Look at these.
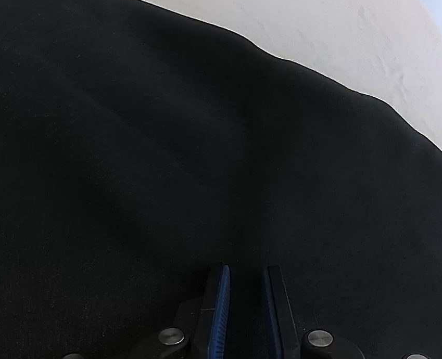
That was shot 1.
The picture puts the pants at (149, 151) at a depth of 12.4 centimetres.
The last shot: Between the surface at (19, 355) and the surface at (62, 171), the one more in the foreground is the surface at (19, 355).
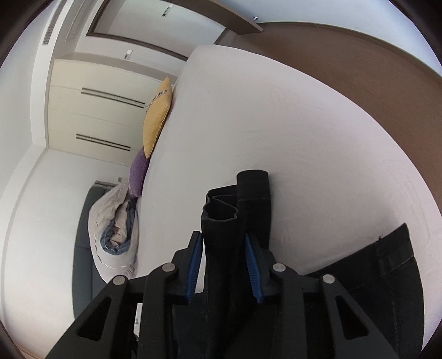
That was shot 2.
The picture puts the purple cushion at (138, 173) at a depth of 104.4 centimetres.
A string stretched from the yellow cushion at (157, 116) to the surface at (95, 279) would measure 188.2 centimetres.
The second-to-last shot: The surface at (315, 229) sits 14.1 centimetres from the camera.
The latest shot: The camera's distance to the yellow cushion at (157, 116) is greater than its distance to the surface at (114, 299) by 76.4 centimetres.
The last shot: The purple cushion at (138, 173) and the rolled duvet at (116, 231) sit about 42.7 centimetres from each other.
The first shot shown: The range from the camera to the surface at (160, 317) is 10.4 centimetres.
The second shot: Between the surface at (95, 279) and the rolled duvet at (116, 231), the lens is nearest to the rolled duvet at (116, 231).
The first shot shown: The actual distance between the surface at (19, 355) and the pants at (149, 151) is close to 8.8 centimetres.
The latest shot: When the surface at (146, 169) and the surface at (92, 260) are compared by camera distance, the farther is the surface at (92, 260).
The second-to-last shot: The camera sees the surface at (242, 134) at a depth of 14.4 centimetres.
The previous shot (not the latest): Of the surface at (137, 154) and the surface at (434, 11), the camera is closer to the surface at (137, 154).
